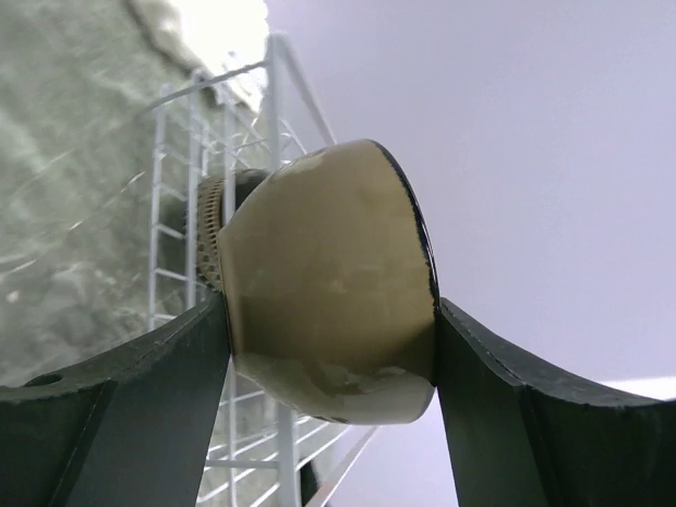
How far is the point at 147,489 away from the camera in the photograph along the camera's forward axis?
0.289ft

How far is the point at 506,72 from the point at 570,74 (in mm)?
81

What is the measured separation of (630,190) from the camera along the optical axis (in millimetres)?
599

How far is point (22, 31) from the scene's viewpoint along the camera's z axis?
0.740 ft

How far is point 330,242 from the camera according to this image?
13.1 centimetres

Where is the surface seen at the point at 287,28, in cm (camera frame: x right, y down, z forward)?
(-6.5, -28.6, 54.4)

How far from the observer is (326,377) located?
13.4cm

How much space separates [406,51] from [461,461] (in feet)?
1.769

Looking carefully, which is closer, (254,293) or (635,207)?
(254,293)

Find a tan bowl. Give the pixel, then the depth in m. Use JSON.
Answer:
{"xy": [326, 286], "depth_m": 0.129}

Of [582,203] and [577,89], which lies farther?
[582,203]

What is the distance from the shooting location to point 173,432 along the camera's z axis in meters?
0.100

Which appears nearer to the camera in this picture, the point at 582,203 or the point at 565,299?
the point at 582,203

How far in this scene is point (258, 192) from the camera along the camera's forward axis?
0.495 ft

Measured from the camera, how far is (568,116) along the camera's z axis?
56.2cm

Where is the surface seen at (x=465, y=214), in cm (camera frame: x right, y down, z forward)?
(19.4, -6.0, 65.2)

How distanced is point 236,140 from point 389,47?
23.2 cm

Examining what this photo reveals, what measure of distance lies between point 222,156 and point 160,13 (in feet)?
0.504
